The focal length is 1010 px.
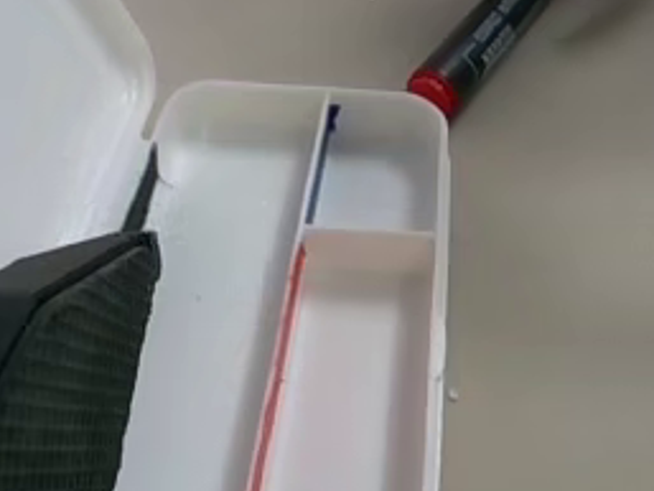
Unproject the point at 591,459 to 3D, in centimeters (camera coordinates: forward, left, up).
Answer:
(22.3, -6.0, -4.8)

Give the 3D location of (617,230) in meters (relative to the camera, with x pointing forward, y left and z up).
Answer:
(0.274, -0.081, 0.004)

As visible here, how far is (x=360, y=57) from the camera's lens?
333 millimetres

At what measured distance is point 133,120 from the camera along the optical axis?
300mm

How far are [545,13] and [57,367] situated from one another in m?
0.307

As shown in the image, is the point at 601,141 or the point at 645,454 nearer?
the point at 645,454

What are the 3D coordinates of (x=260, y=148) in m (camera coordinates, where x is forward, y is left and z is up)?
(0.302, 0.019, 0.029)

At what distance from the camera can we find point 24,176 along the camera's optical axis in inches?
9.80

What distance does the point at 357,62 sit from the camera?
332 millimetres

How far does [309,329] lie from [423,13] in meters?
0.148

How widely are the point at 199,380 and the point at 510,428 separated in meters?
0.074

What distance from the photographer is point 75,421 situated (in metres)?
0.082

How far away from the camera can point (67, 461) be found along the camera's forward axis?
0.261ft

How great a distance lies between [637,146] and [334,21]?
11.5 cm

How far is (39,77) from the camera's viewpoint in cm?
26.1

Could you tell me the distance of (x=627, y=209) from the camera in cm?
27.9

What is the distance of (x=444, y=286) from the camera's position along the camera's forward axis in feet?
0.841

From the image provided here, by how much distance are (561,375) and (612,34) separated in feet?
0.502

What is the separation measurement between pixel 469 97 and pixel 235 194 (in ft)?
0.271
